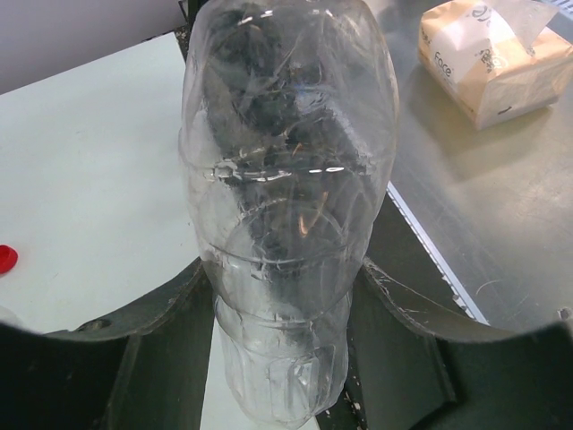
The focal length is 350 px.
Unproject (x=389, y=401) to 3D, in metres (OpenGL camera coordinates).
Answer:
(0.025, -0.047, -0.089)

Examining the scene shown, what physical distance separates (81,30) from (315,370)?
0.699 m

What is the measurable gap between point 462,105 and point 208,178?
374 mm

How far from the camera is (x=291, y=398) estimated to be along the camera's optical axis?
0.131 meters

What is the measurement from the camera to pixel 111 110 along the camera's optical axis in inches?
19.86

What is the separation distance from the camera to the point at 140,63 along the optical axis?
0.556 metres

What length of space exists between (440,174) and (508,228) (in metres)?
0.084

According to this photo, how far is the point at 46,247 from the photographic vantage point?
0.395 m

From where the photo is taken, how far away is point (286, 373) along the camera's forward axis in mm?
124

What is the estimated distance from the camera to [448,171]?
367 millimetres

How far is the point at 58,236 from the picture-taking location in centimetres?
40.1

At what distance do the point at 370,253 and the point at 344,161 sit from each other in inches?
9.79

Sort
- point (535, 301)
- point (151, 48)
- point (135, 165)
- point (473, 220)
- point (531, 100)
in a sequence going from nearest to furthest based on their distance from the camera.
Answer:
point (535, 301), point (473, 220), point (531, 100), point (135, 165), point (151, 48)

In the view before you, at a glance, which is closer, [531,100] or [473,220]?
[473,220]

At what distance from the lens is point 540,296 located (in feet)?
0.953

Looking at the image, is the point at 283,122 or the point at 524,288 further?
the point at 524,288

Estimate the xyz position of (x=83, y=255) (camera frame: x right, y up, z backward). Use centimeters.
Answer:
(-22.7, -4.2, -38.2)

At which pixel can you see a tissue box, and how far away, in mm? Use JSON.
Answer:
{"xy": [492, 54], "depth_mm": 337}
